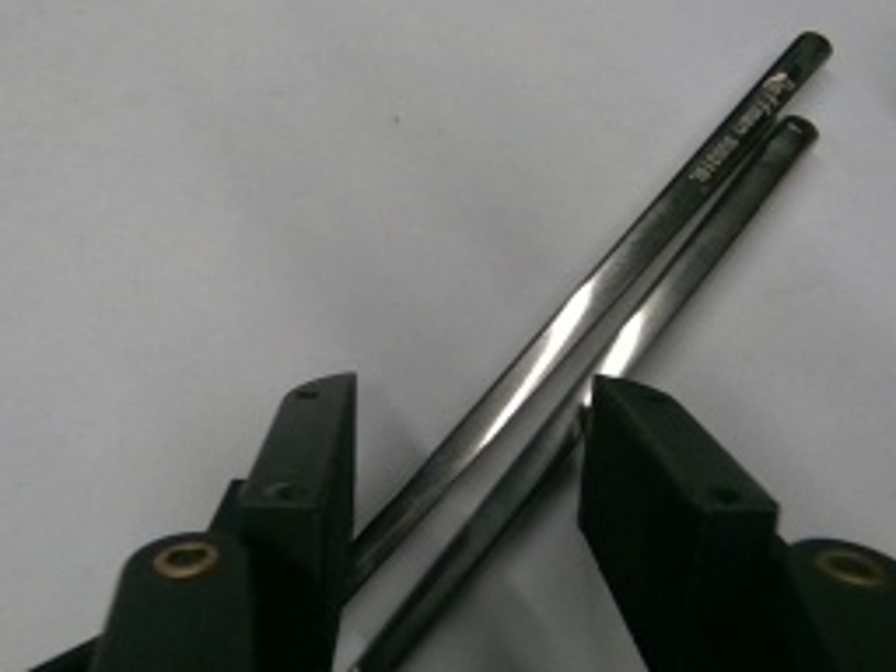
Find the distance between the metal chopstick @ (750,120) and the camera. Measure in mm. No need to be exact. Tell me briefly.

Maybe 130 millimeters.

